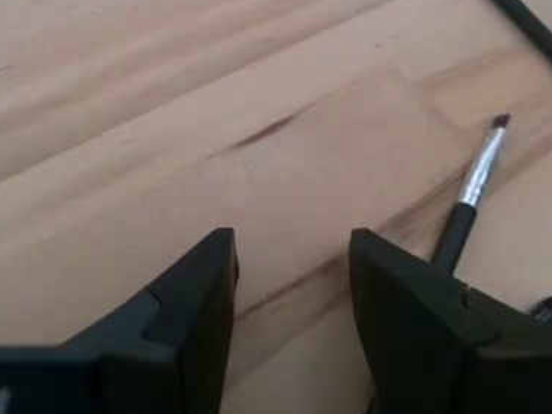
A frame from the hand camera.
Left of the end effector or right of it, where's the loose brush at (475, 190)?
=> Right.
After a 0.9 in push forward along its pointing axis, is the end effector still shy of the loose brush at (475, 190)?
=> No.
